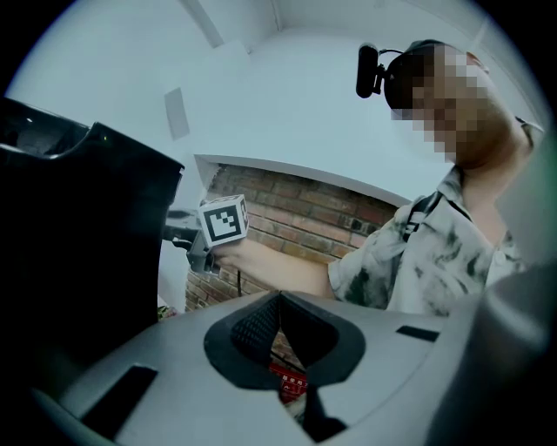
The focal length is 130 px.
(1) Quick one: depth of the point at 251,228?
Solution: 58 cm
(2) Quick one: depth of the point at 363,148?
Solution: 35 cm
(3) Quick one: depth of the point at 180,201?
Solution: 54 cm
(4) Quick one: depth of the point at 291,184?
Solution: 55 cm
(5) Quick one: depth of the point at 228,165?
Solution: 64 cm
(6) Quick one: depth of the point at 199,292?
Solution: 62 cm
